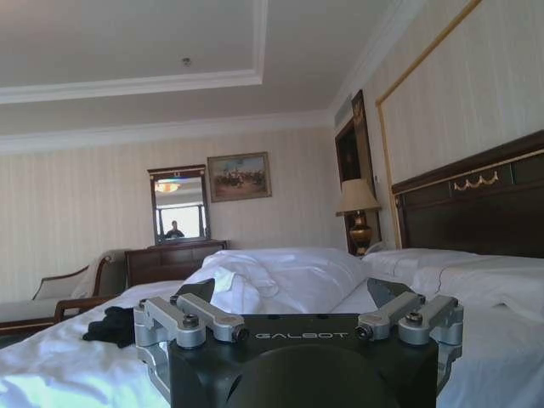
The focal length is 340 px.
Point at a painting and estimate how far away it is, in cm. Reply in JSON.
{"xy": [239, 176], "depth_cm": 449.8}
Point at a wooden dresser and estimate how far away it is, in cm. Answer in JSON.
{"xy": [161, 263], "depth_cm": 387.8}
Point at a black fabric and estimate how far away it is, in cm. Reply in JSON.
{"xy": [116, 329], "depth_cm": 106.1}
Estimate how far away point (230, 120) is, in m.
4.563
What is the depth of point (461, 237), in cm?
199.6
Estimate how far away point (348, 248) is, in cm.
449.4
